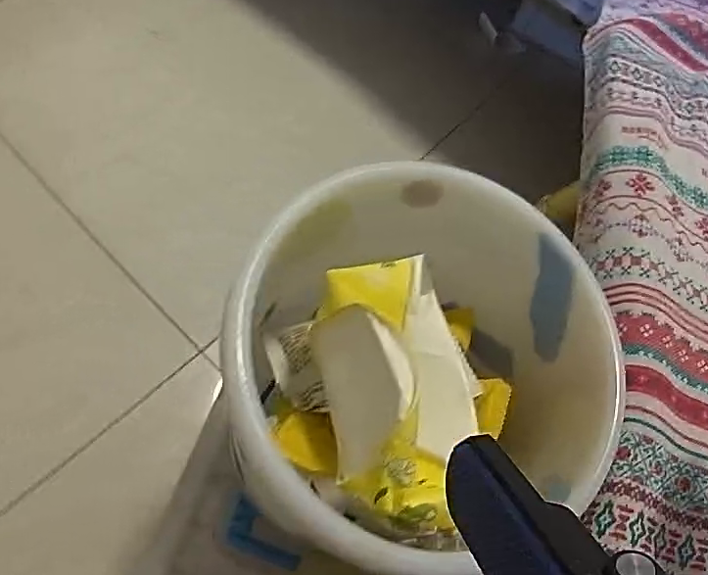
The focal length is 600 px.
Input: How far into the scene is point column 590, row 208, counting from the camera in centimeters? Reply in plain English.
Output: Maybe 33.3 cm.
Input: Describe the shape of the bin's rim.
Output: The bin's rim is round.
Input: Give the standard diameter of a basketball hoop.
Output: 18 inches (about 46 cm)
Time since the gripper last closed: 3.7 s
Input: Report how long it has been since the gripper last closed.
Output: 3.7 s
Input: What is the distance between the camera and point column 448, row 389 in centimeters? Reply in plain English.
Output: I'd say 26.4 cm.
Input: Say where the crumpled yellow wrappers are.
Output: inside the white bin
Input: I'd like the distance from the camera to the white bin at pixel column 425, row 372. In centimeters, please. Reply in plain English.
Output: I'd estimate 26.2 cm.
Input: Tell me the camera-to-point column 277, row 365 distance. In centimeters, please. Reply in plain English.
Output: Roughly 30.1 cm from the viewpoint.
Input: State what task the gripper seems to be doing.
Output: It seems to be putting rubbish into a bin or picking it out.
